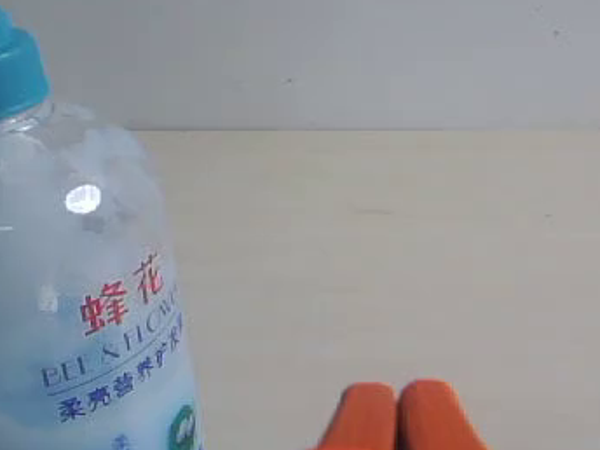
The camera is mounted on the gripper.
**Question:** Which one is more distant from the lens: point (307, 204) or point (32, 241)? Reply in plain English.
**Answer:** It would be point (307, 204).

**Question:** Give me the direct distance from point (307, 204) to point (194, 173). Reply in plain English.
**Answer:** Roughly 10.3 cm in a straight line.

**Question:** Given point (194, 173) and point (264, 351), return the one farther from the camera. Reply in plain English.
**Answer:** point (194, 173)

